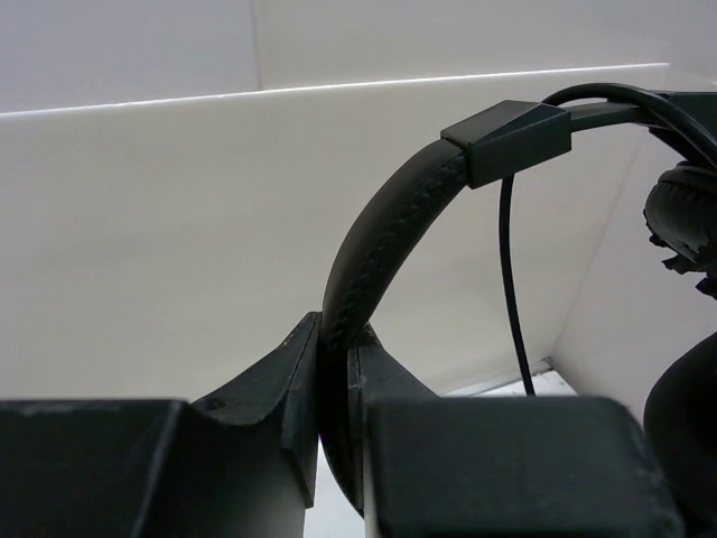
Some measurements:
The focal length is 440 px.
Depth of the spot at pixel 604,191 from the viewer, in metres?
Approximately 0.663 m
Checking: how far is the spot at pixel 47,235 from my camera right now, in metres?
Approximately 0.398 m
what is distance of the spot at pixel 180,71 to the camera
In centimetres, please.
Approximately 37.8 cm
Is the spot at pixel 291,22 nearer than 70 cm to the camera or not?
Yes
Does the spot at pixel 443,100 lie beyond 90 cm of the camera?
No
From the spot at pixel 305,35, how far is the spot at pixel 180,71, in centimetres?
Approximately 11.7 cm
